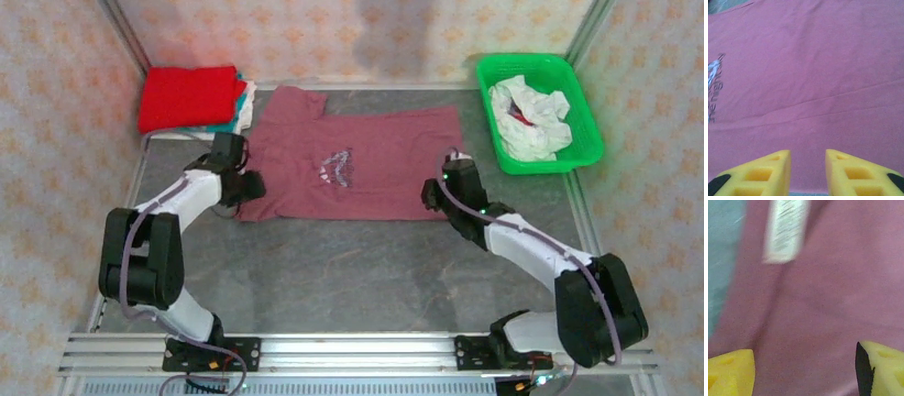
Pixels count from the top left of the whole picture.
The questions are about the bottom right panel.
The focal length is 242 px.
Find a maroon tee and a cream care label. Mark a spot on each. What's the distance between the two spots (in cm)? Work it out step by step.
Maroon tee: pixel (903, 240), depth ≈ 14.2 cm
Cream care label: pixel (787, 223), depth ≈ 13.0 cm
Difference in the image plane ≈ 6.8 cm
Depth difference = 14.2 − 13.0 = 1.2 cm
Total distance = √(difference in the image plane² + depth difference²) = √(6.8² + 1.2²) = 6.9 cm
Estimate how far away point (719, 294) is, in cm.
12.7
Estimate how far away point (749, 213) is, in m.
0.127
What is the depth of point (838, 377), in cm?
13.9
